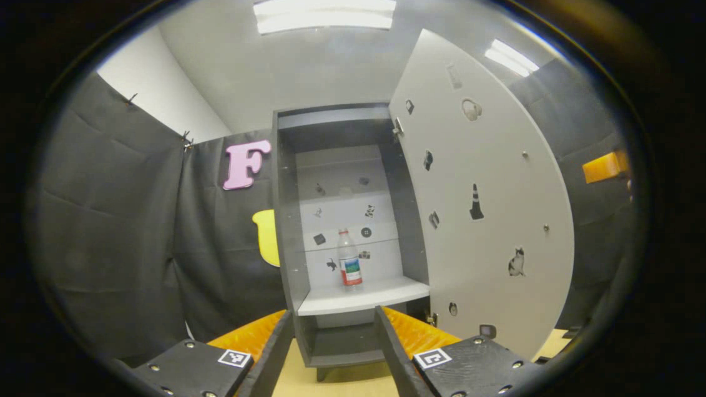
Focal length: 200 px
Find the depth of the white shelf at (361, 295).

It's 21.3 inches away.

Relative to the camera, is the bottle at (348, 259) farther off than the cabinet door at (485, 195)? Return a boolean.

True

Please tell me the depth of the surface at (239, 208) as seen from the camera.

Depth: 36.1 inches.

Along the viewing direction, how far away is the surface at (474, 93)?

9.3 inches, roughly.

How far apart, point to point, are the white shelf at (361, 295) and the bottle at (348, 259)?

Looks like 5.4 inches.

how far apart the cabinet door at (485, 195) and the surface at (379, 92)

About 98.2 inches, straight-line.

